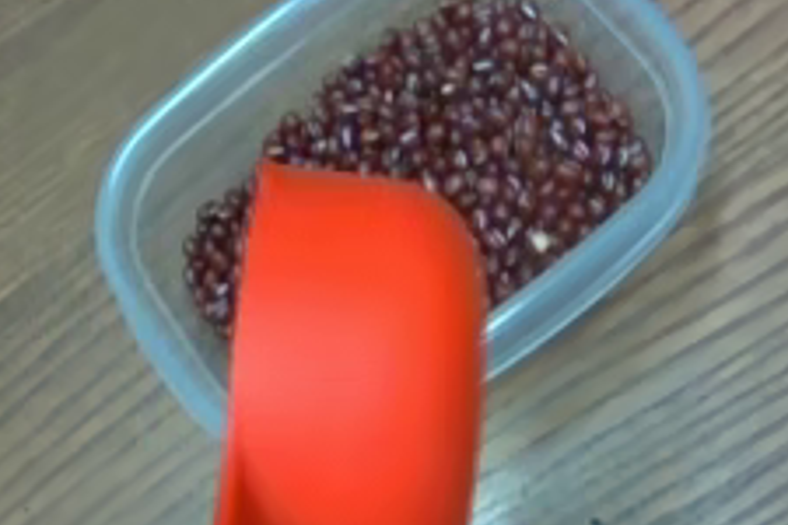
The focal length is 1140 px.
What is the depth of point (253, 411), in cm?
11.7
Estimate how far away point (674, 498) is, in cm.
33.2
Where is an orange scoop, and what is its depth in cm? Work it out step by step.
Position in the image: (355, 411)
Opposite edges: (226, 443), (473, 473)
Size in the image = sqrt((473 - 226)**2 + (473 - 443)**2) = 249 px
Real size ~ 2.7 cm
Depth = focal length * real size / size in the image = 1140 * 2.7 / 249 = 12.4 cm
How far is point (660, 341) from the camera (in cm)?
34.3
